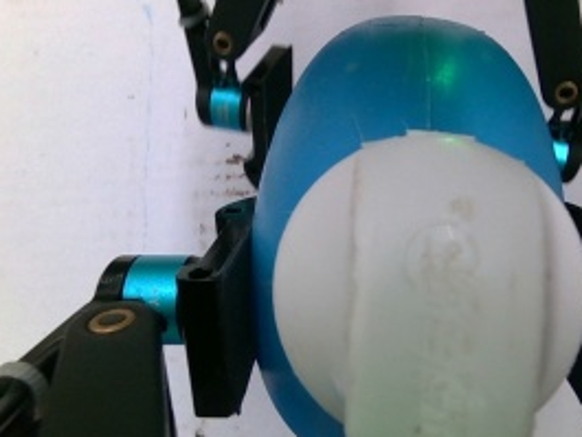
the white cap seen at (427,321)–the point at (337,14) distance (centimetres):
30
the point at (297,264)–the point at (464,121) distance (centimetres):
4
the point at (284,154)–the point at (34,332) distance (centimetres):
32
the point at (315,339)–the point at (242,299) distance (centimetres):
3
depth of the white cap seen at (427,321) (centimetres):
5
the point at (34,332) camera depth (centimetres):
34
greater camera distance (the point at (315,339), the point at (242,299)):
point at (242,299)
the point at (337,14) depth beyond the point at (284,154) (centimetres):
22
